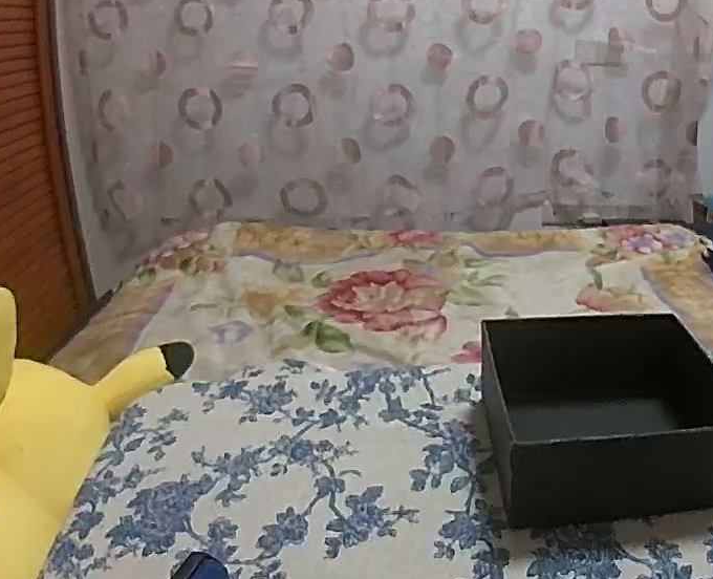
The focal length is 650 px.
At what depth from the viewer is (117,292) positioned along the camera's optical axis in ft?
4.449

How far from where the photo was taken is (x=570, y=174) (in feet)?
7.190

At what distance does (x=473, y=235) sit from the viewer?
152.2 cm

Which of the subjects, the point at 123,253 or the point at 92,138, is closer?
the point at 92,138

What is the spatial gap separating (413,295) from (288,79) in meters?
1.154

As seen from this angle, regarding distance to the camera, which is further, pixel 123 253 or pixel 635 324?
pixel 123 253

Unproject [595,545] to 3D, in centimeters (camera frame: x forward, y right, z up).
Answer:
(28.6, 11.6, -12.7)

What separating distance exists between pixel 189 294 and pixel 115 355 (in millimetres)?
269

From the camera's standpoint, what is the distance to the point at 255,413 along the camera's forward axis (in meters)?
0.428

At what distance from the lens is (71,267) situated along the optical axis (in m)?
1.303

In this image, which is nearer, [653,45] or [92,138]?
[653,45]

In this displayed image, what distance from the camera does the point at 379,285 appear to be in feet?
4.400

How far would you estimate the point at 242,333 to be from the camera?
1.149m

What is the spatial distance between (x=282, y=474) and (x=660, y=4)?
2.174 meters

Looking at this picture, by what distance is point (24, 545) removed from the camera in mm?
500

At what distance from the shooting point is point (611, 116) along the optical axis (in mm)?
2092

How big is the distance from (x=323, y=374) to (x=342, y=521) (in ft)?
0.489

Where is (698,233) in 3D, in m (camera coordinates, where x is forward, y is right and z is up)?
(1.475, 0.858, 0.163)

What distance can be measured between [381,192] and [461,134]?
0.341 meters

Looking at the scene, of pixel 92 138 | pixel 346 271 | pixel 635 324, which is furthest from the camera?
pixel 92 138

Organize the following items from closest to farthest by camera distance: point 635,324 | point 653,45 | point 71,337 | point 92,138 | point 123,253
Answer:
point 635,324 < point 71,337 < point 653,45 < point 92,138 < point 123,253

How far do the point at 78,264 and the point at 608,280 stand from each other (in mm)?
1141

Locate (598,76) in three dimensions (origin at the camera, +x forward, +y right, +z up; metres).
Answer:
(2.045, 0.799, 0.763)
